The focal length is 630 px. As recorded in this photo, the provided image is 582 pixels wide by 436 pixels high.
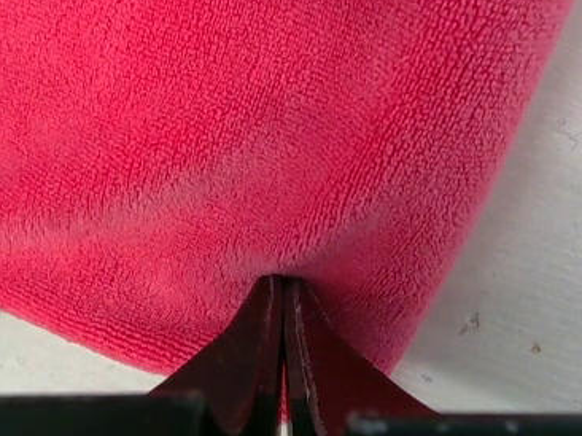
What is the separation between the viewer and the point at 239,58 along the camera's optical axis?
0.415 feet

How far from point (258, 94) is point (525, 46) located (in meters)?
0.052

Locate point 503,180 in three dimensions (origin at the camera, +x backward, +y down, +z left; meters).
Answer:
(-0.128, -0.008, -0.043)

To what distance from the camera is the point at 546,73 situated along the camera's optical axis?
0.117 metres

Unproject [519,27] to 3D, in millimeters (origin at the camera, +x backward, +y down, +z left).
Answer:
(-111, -34, -41)

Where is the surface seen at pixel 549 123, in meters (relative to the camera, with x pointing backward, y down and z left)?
(-0.121, -0.018, -0.050)

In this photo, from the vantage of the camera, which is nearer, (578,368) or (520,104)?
(520,104)

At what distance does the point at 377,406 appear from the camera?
7.9 cm

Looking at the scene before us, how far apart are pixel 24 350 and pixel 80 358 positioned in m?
0.021

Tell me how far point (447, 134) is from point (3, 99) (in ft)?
0.330

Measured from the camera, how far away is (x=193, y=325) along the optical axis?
0.509ft

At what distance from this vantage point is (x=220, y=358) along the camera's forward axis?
0.095m

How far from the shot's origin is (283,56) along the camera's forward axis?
12.4cm

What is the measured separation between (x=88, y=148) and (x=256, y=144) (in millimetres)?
41

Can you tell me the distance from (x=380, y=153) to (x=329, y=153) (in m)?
0.011

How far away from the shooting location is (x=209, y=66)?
0.422ft

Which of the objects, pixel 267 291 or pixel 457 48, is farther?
pixel 267 291

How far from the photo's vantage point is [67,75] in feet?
0.453

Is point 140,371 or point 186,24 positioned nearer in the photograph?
point 186,24

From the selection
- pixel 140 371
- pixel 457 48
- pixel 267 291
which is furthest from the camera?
pixel 140 371

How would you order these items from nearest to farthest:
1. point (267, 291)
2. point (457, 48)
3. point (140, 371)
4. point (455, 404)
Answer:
point (457, 48) → point (267, 291) → point (455, 404) → point (140, 371)

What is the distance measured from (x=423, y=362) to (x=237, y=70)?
0.082m

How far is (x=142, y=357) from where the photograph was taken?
0.537ft
